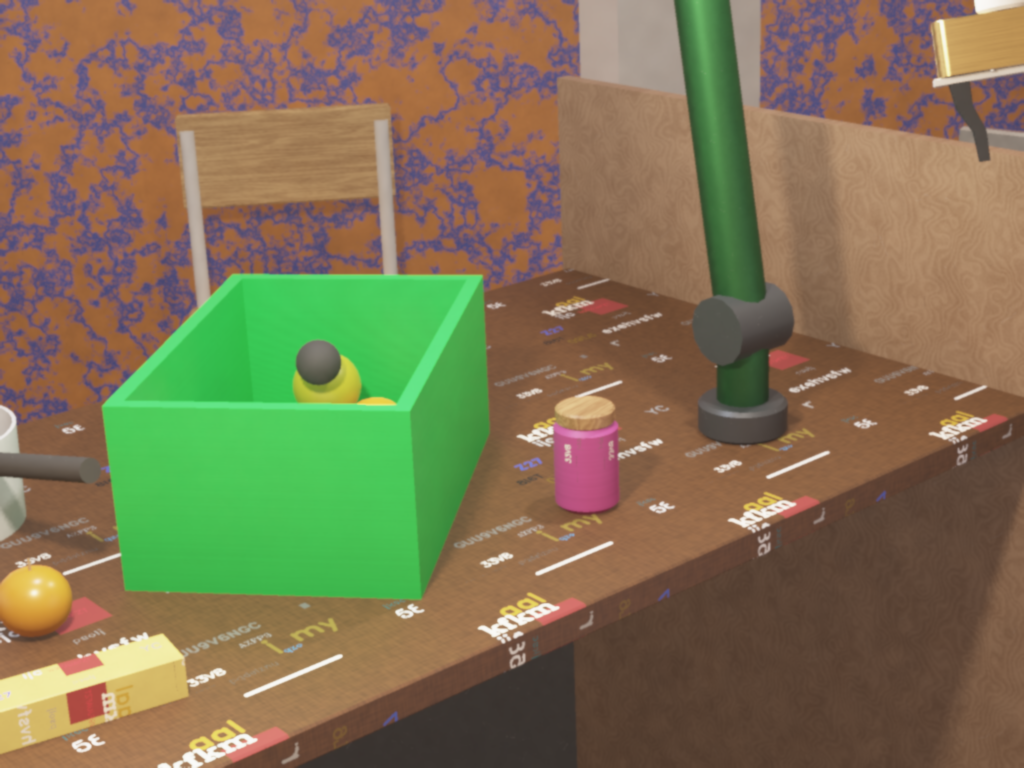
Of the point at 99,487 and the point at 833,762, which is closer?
the point at 99,487

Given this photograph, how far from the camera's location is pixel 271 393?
1.858 m

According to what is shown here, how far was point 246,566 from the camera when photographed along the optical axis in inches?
59.59

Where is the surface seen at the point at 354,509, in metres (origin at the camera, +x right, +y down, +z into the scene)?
(-0.131, 0.104, 1.481)

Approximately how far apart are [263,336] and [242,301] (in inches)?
1.70

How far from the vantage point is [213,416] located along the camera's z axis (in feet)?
4.820

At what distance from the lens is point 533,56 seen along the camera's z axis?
12.476 ft

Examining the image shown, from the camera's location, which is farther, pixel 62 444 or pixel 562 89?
pixel 562 89

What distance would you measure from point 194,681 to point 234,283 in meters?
0.535

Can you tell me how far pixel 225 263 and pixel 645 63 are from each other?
1.011 m

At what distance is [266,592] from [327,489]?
0.375 ft

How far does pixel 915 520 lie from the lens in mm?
2050

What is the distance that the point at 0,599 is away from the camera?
1443mm

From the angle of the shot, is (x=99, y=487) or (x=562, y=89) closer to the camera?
(x=99, y=487)

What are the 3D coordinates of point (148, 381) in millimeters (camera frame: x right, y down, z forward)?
(-316, -2, 1550)

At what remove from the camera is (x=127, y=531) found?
151.8 cm

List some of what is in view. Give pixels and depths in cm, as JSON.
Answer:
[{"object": "ball", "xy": [318, 362], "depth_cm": 169.1}]

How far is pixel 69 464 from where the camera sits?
1.497m
